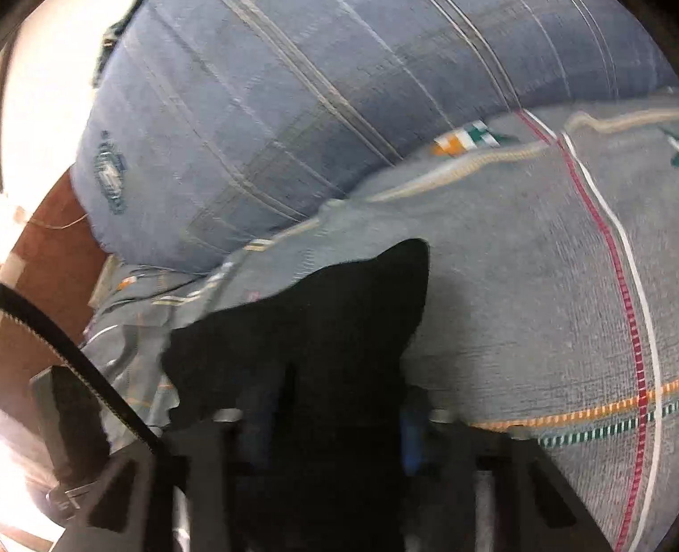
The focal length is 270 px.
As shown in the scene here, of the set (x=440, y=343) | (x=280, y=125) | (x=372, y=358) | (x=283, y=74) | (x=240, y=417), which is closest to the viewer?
(x=240, y=417)

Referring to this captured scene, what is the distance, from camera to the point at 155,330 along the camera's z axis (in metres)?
0.41

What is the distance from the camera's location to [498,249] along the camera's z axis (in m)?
0.14

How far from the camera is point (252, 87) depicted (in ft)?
0.78

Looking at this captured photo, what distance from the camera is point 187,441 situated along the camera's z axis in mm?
61

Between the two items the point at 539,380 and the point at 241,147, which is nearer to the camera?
the point at 539,380

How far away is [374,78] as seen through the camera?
0.699 feet

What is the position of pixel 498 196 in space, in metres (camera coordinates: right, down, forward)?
(0.105, -0.053, 0.154)

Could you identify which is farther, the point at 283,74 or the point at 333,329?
the point at 283,74

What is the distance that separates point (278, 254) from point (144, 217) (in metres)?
0.30

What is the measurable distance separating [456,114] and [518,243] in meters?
0.17

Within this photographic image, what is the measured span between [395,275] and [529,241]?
0.08 meters

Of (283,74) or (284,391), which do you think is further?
(283,74)

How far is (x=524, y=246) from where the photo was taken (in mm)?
126

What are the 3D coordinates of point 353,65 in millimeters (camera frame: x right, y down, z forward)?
(15, -204, 208)

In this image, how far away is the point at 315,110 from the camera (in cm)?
24.7

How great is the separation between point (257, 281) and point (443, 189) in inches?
8.54

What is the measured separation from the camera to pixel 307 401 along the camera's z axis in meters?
0.10

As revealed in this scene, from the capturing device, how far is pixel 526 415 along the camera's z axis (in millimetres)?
86

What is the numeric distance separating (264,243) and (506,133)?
1.058 ft

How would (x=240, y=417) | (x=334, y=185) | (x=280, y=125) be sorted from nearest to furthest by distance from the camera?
1. (x=240, y=417)
2. (x=280, y=125)
3. (x=334, y=185)

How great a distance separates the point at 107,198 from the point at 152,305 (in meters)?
0.25

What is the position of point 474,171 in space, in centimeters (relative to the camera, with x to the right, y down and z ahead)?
(10.6, -8.3, 18.5)
